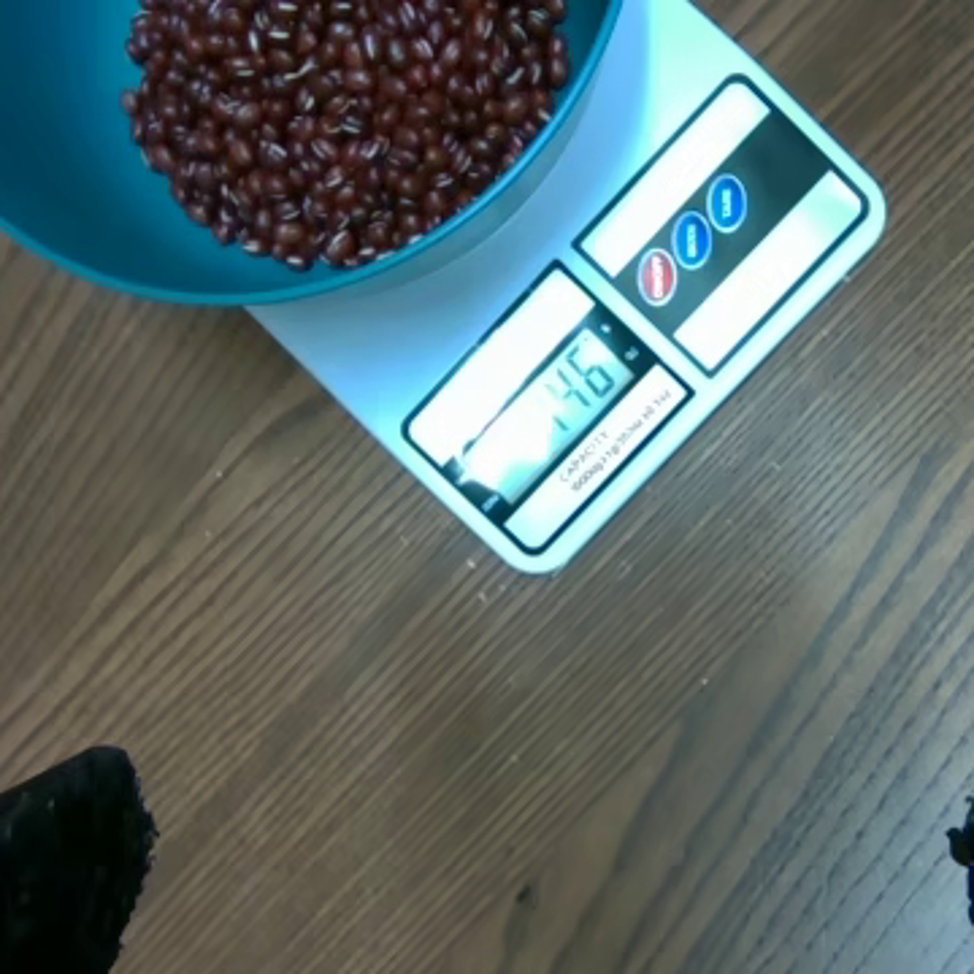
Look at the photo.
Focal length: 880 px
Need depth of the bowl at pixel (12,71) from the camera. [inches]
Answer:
8.5 in
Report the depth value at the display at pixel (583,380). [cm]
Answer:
25.4 cm
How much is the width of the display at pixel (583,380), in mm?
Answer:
20 mm
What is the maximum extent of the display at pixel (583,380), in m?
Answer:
0.054 m
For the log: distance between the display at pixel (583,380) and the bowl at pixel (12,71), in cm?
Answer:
16.4 cm
